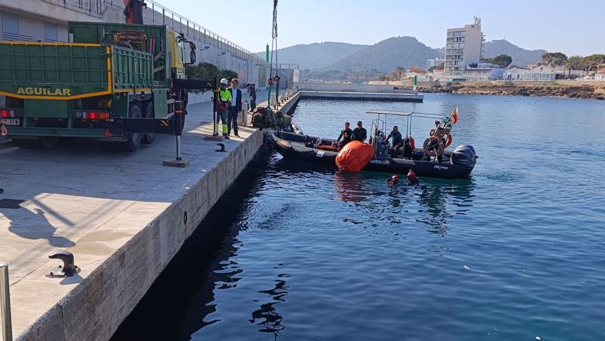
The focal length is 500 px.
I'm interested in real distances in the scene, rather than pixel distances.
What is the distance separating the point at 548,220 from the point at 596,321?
6.26 m

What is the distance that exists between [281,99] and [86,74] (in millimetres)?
37266

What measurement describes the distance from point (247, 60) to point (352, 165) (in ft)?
180

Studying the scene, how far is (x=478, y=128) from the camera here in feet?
142

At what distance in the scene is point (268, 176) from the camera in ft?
60.5

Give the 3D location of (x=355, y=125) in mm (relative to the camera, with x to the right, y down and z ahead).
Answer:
(4401, -3797, 41656)

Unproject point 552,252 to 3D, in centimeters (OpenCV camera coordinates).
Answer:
(570, 187, 1136)

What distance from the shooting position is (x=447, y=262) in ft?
34.1

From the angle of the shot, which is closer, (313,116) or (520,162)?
(520,162)

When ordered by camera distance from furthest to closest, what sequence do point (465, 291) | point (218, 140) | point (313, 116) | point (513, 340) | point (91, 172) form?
point (313, 116) → point (218, 140) → point (91, 172) → point (465, 291) → point (513, 340)

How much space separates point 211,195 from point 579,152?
24.9 m

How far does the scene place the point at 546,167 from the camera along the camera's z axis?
23.3 meters

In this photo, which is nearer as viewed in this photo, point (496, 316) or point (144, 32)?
point (496, 316)

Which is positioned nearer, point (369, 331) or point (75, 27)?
point (369, 331)

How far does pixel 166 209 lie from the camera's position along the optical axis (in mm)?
8625

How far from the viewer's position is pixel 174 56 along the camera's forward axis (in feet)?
55.2

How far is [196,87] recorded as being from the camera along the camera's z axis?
650 inches

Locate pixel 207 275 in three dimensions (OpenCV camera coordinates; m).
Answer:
(-1.79, 1.96, 9.34)

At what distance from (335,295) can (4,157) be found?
895 cm

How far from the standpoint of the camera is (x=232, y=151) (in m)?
15.8

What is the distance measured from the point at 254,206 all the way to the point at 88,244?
24.8 feet

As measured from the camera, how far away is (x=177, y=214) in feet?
30.6

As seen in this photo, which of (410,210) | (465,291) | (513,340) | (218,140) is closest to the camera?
(513,340)
